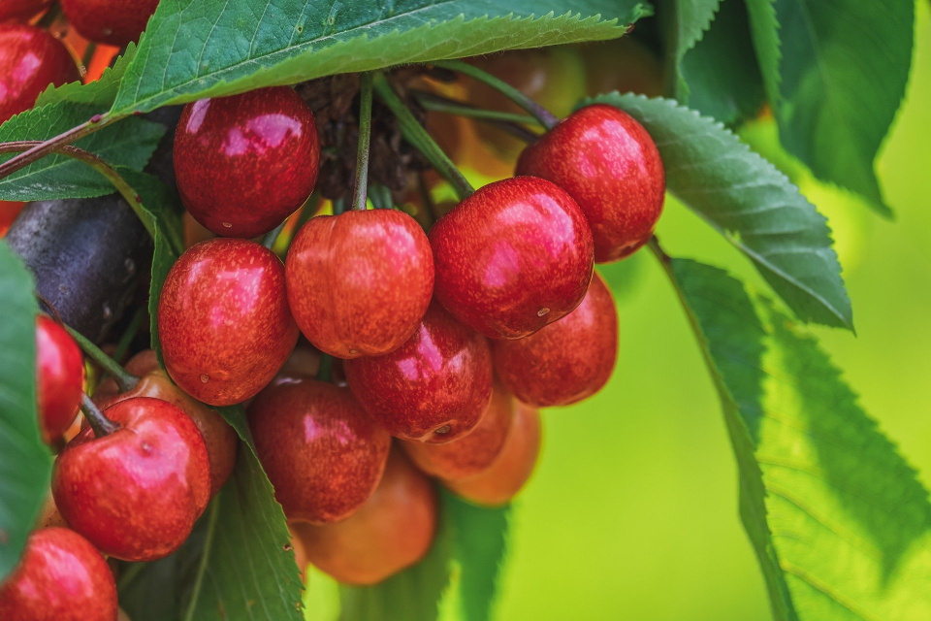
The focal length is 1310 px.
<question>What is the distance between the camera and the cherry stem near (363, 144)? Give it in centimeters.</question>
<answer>19.6 centimeters</answer>
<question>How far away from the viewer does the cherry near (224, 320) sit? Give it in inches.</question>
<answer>7.1 inches</answer>
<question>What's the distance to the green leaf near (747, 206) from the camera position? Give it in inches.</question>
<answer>8.8 inches</answer>
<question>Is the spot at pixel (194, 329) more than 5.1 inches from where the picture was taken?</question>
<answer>yes</answer>
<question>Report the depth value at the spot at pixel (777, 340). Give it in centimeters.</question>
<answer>24.6 centimeters</answer>
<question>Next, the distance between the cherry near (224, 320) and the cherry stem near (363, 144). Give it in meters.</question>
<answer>0.035 meters</answer>
